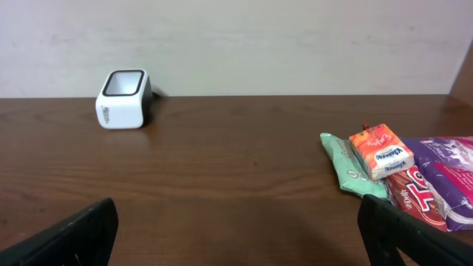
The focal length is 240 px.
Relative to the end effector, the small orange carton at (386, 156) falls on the right.
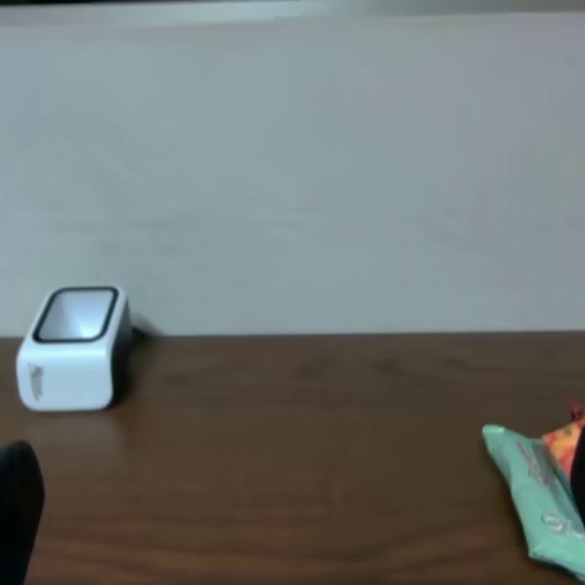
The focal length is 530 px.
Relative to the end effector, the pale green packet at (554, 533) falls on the right.
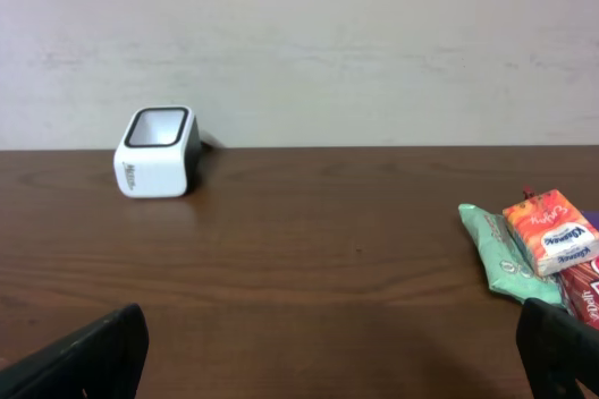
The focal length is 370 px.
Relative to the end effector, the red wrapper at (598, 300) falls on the right.
